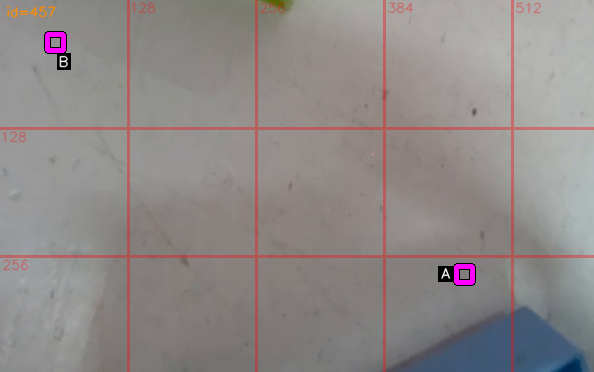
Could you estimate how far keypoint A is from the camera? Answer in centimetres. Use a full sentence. The range from the camera to keypoint A is 10.6 centimetres.
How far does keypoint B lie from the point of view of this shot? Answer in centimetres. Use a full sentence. From the lens, keypoint B is about 9.4 centimetres away.
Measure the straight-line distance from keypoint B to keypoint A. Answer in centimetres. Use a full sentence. Measured in 3D, the distance from keypoint B to keypoint A is 9.2 centimetres.
